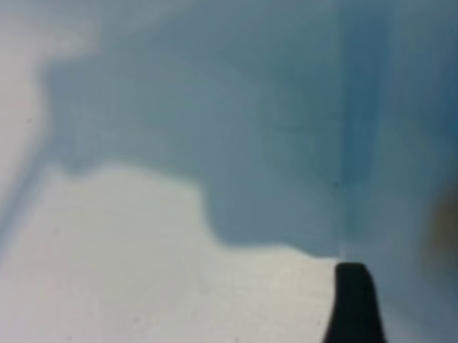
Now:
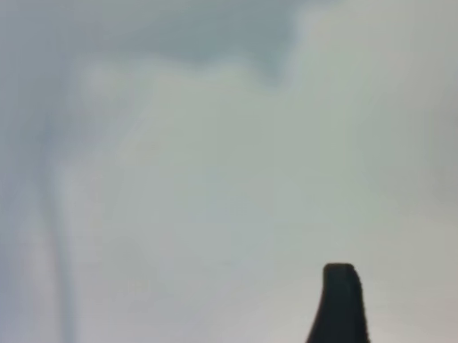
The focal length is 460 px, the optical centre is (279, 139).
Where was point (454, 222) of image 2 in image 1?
out of view
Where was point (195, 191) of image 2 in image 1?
out of view
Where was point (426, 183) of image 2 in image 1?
out of view
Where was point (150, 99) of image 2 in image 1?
out of view
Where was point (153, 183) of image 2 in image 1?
out of view
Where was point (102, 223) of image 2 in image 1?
out of view
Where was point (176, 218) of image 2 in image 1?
out of view
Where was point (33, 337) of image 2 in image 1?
out of view
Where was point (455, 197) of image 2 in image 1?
out of view
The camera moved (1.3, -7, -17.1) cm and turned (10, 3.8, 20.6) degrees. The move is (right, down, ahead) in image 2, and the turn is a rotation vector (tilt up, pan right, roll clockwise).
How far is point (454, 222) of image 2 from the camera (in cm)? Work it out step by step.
Same point in image 1: out of view, so can't triangulate
Estimated depth: about 31.8 cm
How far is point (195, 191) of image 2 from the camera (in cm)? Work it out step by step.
Same point in image 1: out of view, so can't triangulate
Estimated depth: about 29.6 cm
